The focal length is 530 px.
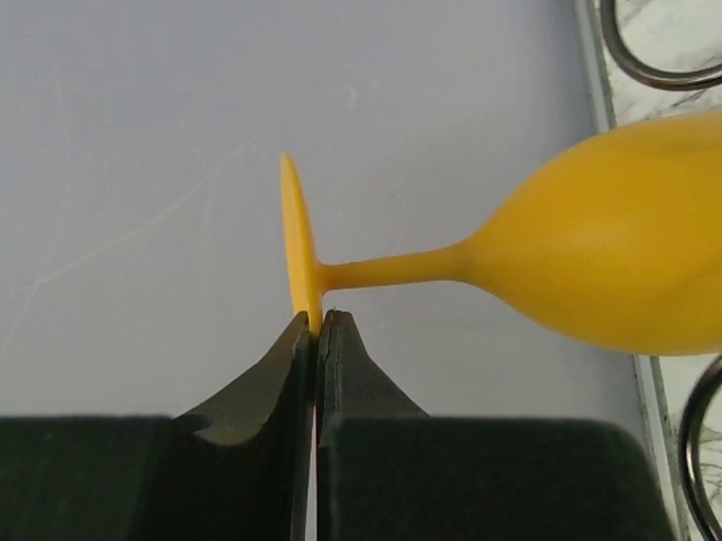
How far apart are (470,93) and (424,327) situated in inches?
8.09

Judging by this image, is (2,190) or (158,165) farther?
(158,165)

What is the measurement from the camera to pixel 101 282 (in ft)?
0.854

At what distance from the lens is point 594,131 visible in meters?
0.510

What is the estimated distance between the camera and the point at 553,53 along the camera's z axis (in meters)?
0.519

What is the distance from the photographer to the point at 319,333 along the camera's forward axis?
0.412 feet

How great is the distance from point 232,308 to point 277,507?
0.809ft

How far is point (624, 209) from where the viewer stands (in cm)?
14.2

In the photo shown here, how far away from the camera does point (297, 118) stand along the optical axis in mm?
341

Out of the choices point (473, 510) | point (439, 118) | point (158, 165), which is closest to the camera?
point (473, 510)

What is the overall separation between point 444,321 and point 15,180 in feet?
0.899

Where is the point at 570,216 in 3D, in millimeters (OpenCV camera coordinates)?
(58, -15, 147)

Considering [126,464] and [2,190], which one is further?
[2,190]

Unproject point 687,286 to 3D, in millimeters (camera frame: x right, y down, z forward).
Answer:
(85, 4, 139)

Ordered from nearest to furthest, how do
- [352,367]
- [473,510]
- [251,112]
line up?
[473,510] → [352,367] → [251,112]

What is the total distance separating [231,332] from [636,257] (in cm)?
21.4

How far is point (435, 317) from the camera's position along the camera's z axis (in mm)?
376

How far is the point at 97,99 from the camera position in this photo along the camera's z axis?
0.896 ft

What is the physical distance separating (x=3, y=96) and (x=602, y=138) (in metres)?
0.267

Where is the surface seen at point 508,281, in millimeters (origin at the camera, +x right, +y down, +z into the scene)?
(42, 3, 153)

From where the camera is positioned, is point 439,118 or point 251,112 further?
point 439,118

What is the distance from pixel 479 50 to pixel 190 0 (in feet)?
0.837

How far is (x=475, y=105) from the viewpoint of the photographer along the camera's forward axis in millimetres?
442
